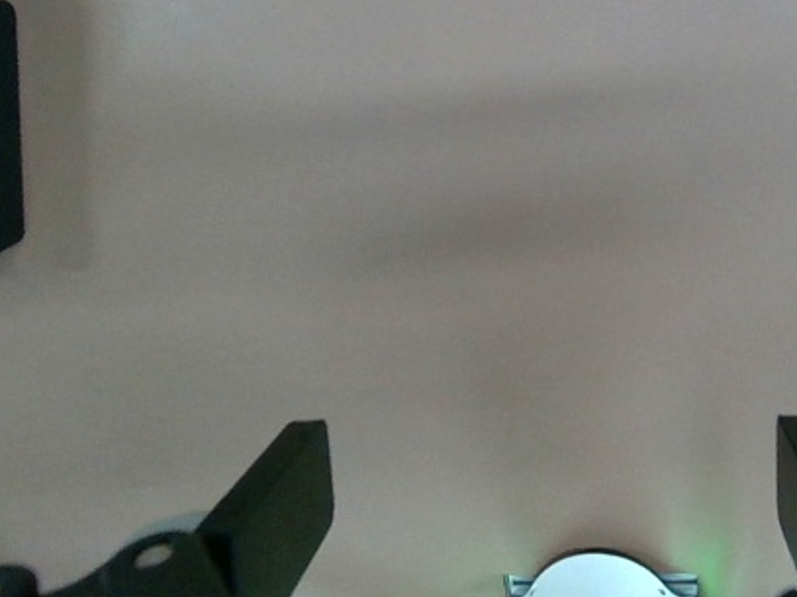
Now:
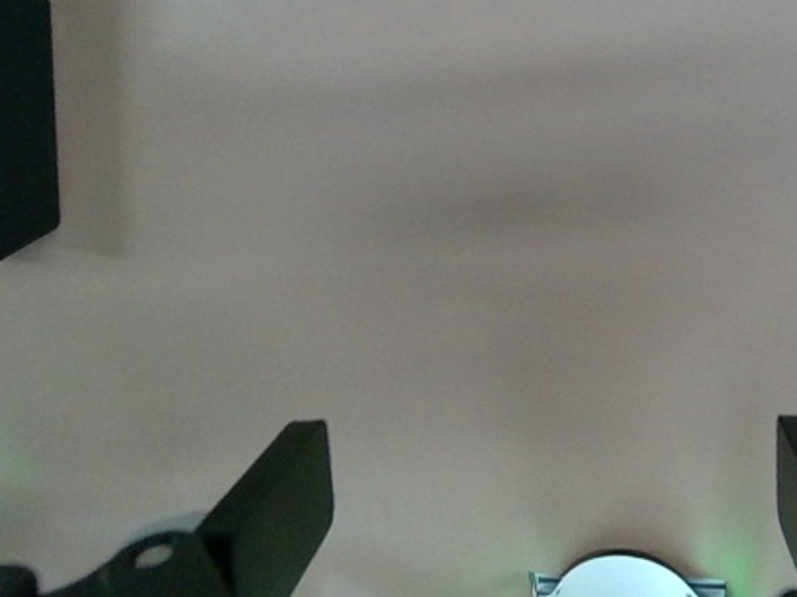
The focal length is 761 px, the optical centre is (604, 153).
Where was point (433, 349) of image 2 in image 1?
[405, 353]
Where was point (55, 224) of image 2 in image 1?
[20, 236]
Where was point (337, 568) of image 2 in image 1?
[310, 580]
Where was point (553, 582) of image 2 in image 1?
[526, 584]
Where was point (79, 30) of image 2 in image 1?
[46, 41]
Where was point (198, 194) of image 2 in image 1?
[167, 204]
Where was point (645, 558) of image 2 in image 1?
[618, 556]
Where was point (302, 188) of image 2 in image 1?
[272, 196]
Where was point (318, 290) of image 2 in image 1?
[288, 297]
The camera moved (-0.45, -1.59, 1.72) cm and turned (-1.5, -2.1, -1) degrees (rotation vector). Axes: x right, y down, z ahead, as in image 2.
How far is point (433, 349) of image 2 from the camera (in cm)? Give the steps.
Match in image 1: (405, 353)
Lens distortion: small
Without the rotation = (405, 353) rotated by (1.5, 2.1, 1) degrees = (432, 327)
Shift in y = 327 - 349 = -22 px
Pixels from centre = 327 - 153 = 174 px
Depth = (focal length * move down - pixels from centre * move ahead) / shift = (761 * (-1.59) - 174 * 1.72) / (-22) = (-1209.99 - 299.28) / (-22) = -1509.27 / (-22) = 68.6 cm
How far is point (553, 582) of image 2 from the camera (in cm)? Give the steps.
Match in image 1: (526, 584)
Lens distortion: small
Without the rotation = (526, 584) rotated by (1.5, 2.1, 1) degrees = (548, 556)
Shift in y = 556 - 582 = -26 px
Pixels from centre = 556 - 153 = 403 px
Depth = (focal length * move down - pixels from centre * move ahead) / shift = (761 * (-1.59) - 403 * 1.72) / (-26) = (-1209.99 - 693.16) / (-26) = -1903.15 / (-26) = 73.2 cm
